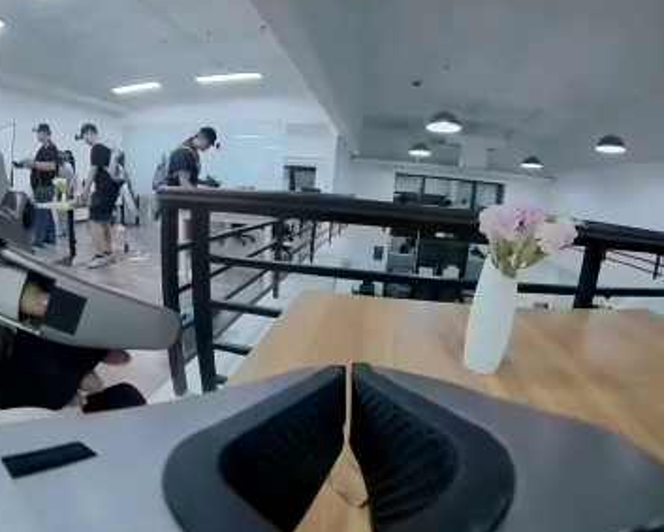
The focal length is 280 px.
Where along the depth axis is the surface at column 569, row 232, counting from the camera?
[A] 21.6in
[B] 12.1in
B
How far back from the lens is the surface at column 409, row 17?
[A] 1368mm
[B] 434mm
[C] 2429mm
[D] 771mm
C
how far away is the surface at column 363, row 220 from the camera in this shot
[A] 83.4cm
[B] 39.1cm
A
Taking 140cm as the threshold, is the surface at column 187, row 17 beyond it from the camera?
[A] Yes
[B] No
A
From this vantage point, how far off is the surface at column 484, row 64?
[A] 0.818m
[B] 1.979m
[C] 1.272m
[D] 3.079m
D
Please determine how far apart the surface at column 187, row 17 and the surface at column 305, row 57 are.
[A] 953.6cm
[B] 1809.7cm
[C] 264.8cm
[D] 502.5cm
C
